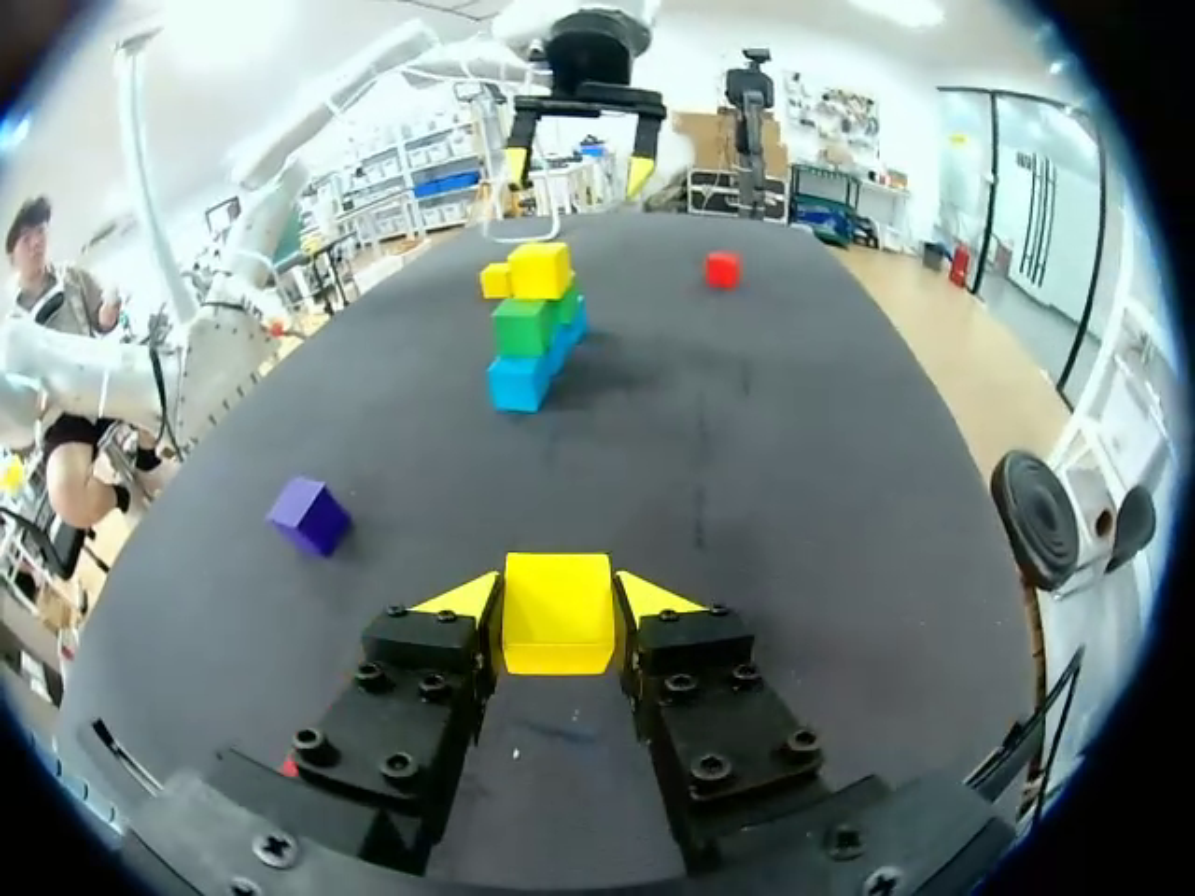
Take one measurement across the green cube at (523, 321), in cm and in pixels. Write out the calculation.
Physical span ~ 3.5 cm
Edge pixels: (523, 301), (523, 357)
Apparent span = 357 - 301 = 56 px
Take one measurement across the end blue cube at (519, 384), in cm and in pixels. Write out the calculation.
Physical span ~ 3.3 cm
Edge pixels: (518, 358), (520, 410)
Apparent span = sqrt((520 - 518)**2 + (410 - 358)**2) = 52 px
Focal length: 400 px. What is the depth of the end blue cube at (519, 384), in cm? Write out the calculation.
Distance from the camera = focal length * physical span / apparent span = 400 * 3.3 / 52 = 25.4 cm
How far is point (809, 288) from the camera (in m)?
0.362
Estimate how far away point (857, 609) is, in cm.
12.6
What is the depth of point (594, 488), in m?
0.199
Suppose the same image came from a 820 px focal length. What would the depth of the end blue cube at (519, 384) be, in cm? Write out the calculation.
Distance from the camera = focal length * physical span / apparent span = 820 * 3.3 / 52 = 52.0 cm
